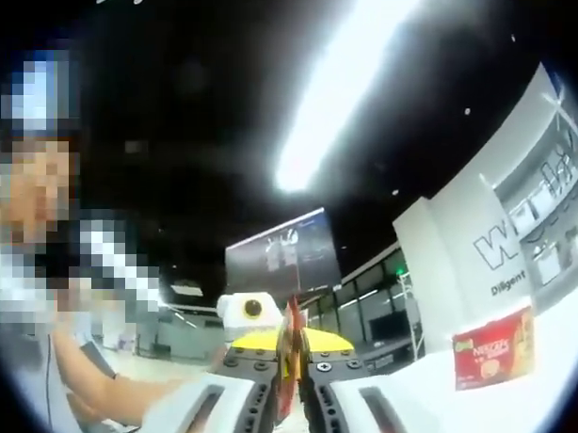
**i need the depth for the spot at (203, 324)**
roughly 4.53 m

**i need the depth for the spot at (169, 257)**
roughly 3.34 m

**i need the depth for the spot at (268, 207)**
roughly 2.61 m

